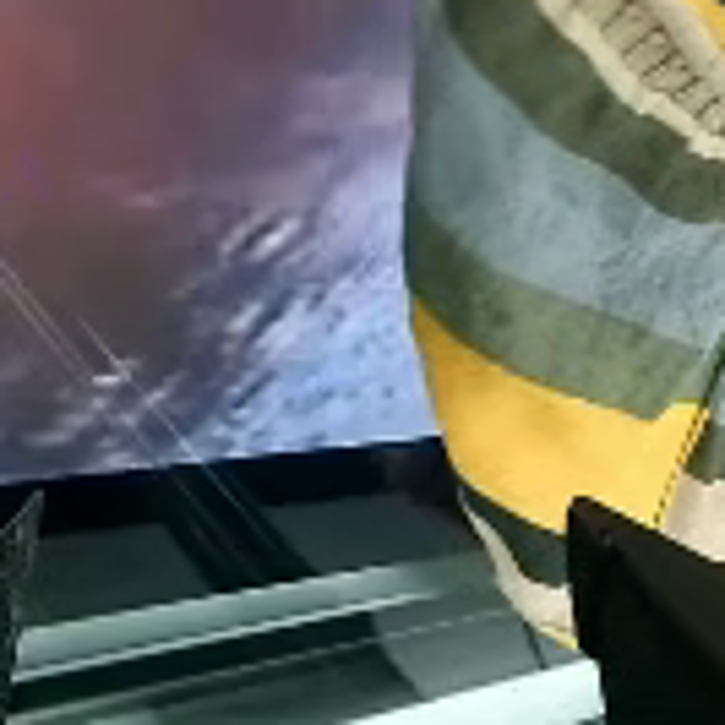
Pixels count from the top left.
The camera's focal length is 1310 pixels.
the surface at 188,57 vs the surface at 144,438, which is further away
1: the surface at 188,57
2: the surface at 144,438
2
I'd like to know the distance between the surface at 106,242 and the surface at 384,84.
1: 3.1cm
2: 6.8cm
2
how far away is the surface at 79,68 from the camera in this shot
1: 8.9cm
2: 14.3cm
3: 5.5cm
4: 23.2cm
4
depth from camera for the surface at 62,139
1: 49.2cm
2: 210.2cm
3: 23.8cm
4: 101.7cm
3
